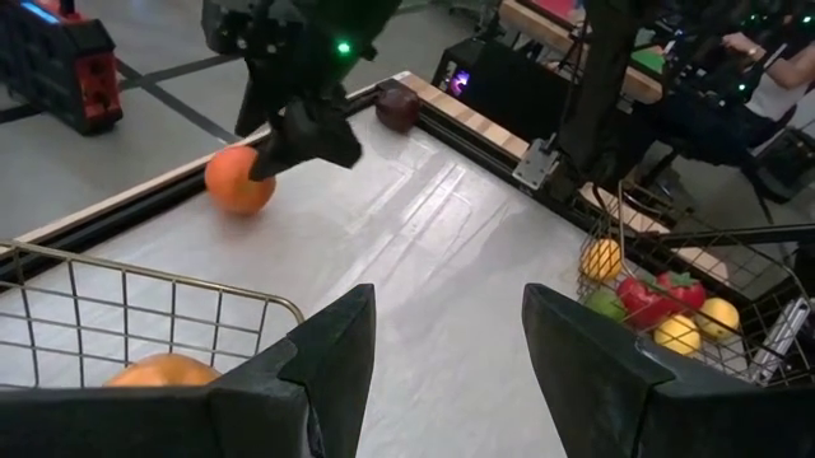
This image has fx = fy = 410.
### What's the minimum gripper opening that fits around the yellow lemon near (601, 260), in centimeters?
6.0 cm.

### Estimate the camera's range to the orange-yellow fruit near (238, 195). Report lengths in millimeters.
420 mm.

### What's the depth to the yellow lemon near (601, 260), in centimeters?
58.7 cm.

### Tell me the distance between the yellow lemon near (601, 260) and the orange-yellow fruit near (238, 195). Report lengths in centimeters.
48.4 cm.

